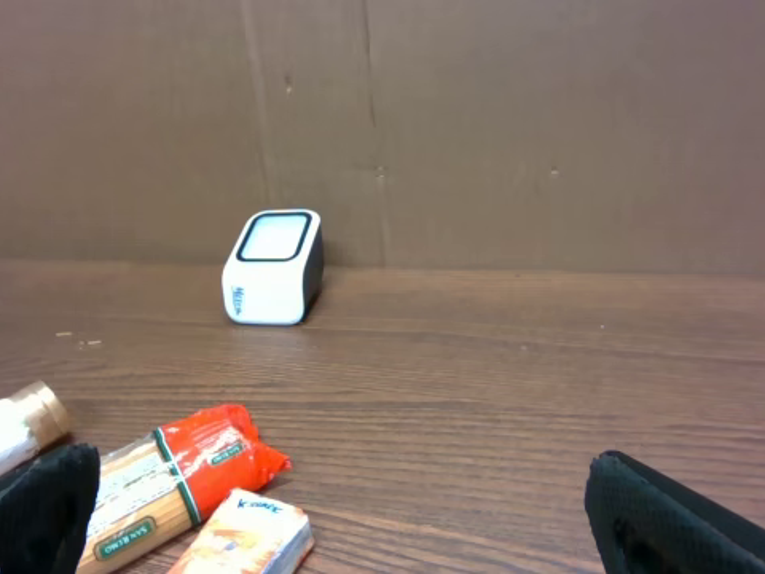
Getting the TCP in line with the spaghetti bag at (172, 475) takes 10.4 cm to the left and 16.5 cm down.
Getting the TCP in line with the orange-and-white tissue pack takes 4.7 cm to the left and 16.4 cm down.
Projected onto the approach axis, the distance from the fingertips to the orange-and-white tissue pack comes to 11.8 cm.
The approach depth from the fingertips to the spaghetti bag at (172, 475) is about 16.4 cm.
